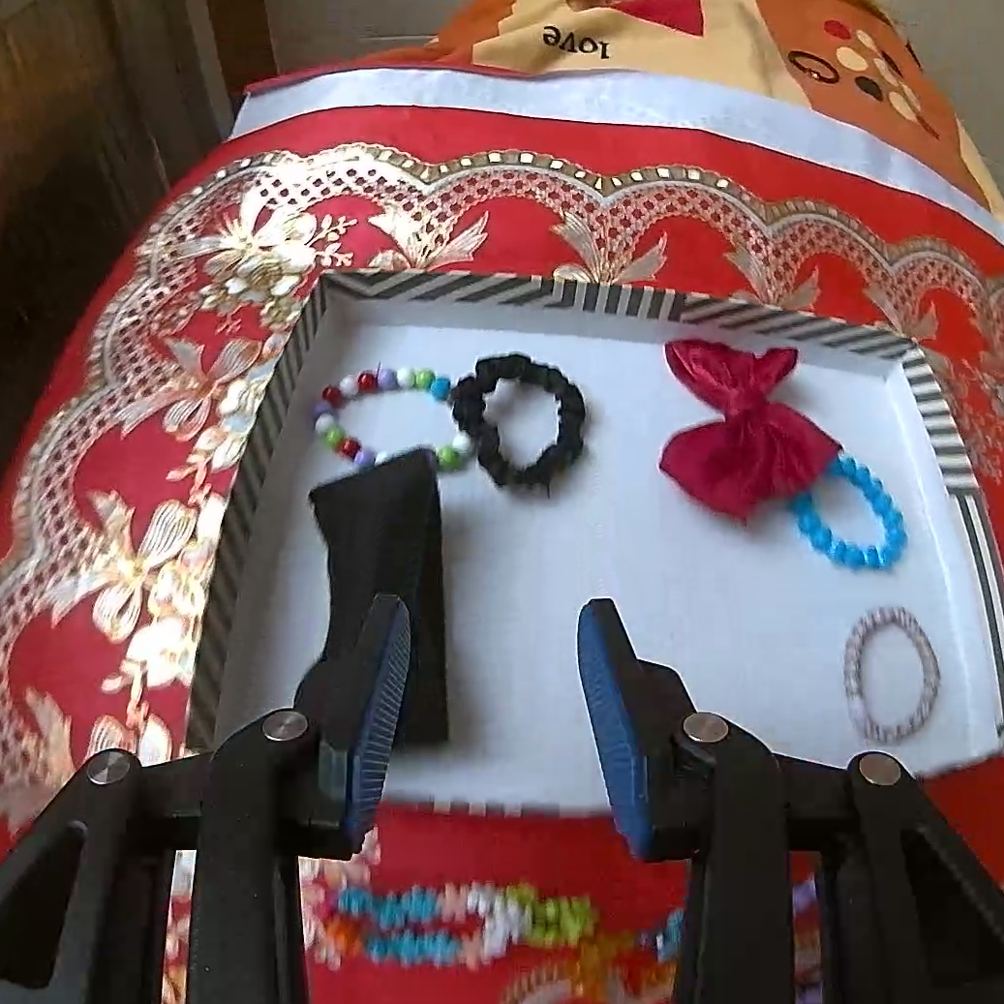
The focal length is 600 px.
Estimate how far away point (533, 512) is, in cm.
24.8
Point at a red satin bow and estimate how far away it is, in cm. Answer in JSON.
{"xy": [764, 451], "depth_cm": 24.1}
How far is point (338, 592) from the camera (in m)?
0.191
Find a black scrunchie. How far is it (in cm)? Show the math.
Pixel: (468, 399)
Edges: (475, 370), (566, 468)
Span in the image = sqrt((566 - 475)^2 + (468 - 370)^2) = 134 px
Real span: about 5.9 cm
Depth = focal length * real span / span in the image = 600 * 5.9 / 134 = 26.4 cm
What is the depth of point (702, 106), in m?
0.340
